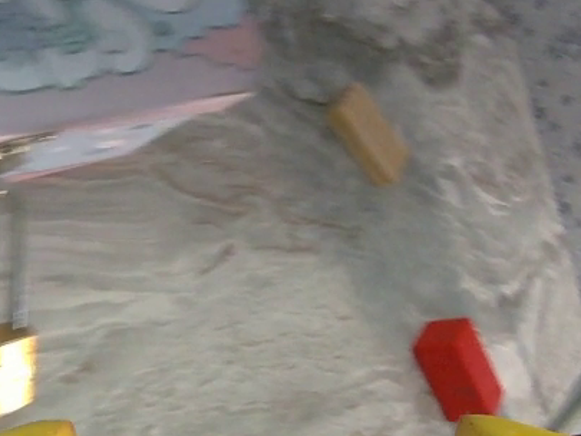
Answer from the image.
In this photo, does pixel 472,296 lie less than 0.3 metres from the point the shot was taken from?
No.
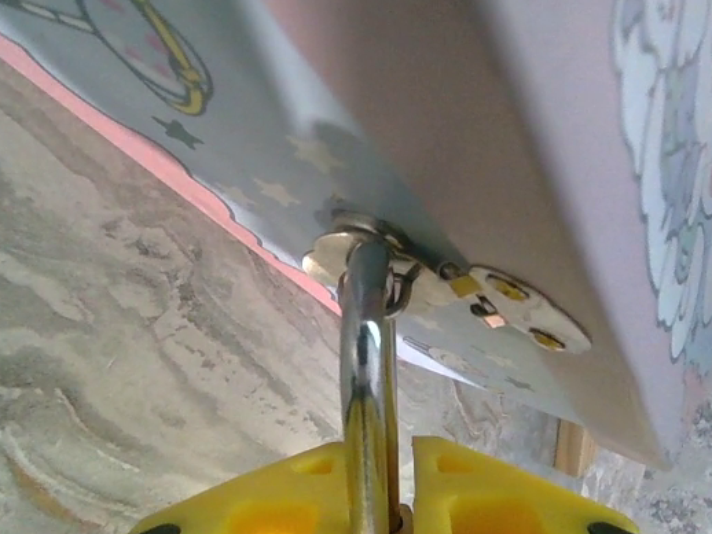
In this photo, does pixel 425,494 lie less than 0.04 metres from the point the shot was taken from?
No.
